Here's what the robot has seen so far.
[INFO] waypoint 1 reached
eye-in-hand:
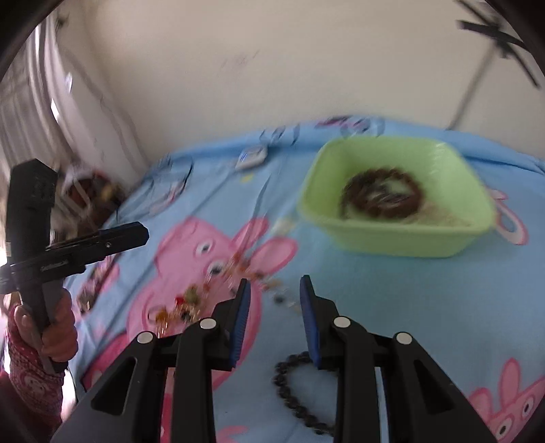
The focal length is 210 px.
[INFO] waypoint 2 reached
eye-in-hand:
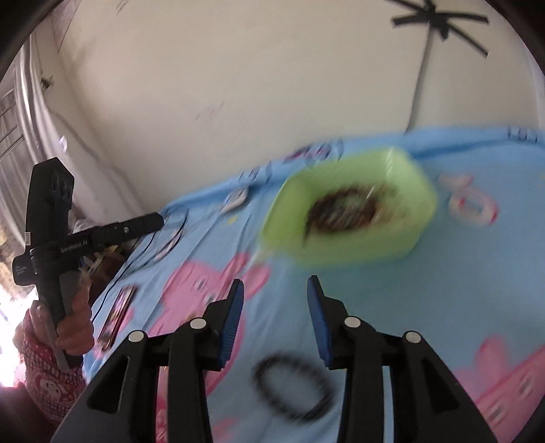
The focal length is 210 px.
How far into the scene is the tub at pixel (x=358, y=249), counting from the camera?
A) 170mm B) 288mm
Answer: A
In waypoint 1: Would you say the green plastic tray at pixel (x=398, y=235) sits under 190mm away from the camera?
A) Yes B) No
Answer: A
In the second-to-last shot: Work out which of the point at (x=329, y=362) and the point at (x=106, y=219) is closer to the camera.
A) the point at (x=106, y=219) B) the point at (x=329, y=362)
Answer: B
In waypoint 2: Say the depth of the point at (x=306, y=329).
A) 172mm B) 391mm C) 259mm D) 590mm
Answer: A
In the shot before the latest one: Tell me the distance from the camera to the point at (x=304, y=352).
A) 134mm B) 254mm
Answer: A
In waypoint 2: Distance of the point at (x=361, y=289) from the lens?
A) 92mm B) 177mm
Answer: B
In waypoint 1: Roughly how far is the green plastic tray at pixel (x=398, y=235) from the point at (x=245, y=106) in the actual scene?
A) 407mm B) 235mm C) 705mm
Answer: A
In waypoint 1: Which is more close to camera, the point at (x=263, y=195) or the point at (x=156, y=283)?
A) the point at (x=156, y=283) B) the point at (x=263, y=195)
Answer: A
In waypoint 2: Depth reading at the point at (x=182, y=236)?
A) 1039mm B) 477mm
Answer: B
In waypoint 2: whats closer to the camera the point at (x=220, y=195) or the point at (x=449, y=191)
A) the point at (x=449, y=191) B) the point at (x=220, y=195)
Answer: A
